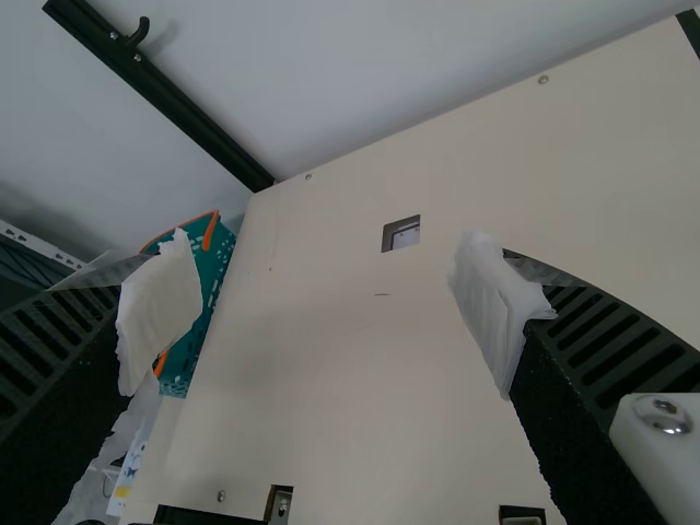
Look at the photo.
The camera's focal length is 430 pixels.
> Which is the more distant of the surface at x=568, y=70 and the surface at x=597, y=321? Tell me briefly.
The surface at x=568, y=70 is more distant.
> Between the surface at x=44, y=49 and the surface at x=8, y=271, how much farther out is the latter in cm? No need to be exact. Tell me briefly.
Estimated 42 centimetres.
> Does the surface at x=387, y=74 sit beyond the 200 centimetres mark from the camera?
No
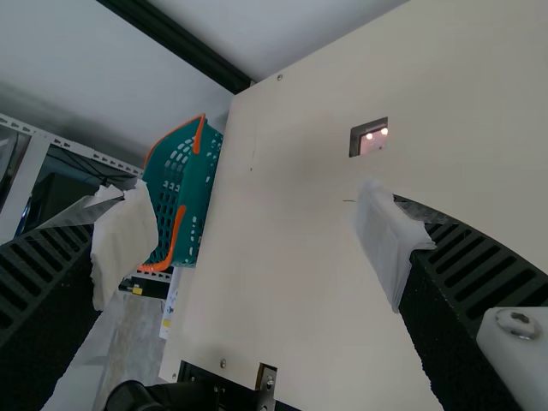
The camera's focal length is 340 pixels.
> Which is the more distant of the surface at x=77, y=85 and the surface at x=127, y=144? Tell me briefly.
The surface at x=127, y=144 is more distant.
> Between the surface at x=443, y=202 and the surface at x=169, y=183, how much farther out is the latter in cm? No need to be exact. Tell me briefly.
Estimated 56 centimetres.
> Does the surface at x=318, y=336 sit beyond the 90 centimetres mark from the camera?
No
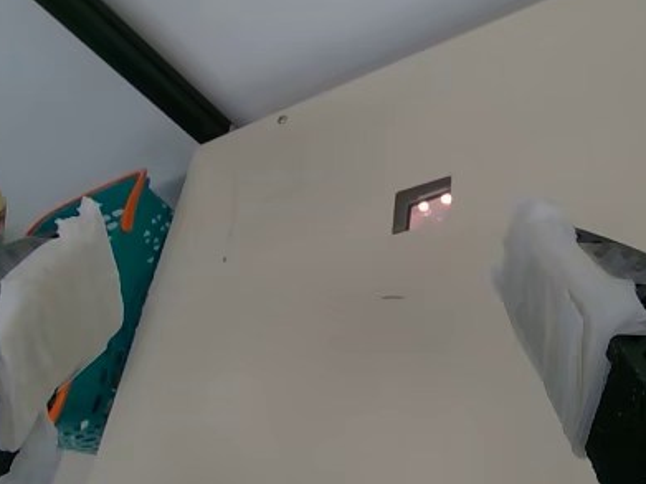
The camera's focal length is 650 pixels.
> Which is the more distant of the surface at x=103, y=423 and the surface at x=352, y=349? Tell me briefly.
The surface at x=103, y=423 is more distant.
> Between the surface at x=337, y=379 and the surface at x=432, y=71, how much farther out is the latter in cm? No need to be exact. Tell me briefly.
Estimated 14 centimetres.
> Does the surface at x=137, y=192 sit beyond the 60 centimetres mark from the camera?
Yes
